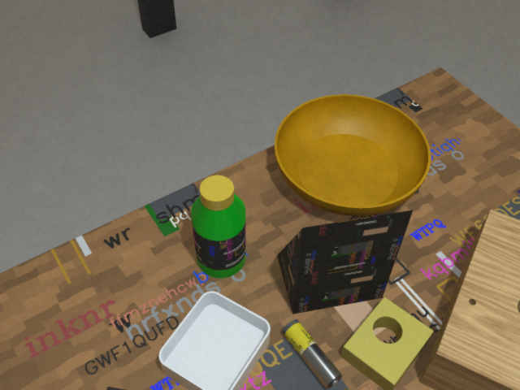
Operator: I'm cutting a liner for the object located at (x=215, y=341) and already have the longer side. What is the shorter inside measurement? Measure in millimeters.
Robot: About 69 mm.
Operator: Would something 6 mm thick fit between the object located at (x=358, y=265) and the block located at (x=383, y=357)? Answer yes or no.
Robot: Yes.
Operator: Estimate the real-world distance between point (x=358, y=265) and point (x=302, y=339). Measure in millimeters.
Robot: About 84 mm.
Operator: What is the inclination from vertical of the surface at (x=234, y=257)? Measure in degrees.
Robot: About 0°.
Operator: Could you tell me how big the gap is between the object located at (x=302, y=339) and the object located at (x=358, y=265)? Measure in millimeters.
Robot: About 12 mm.
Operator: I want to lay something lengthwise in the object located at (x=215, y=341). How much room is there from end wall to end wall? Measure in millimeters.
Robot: About 80 mm.
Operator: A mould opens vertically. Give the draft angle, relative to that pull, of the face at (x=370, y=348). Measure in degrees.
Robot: About 90°.
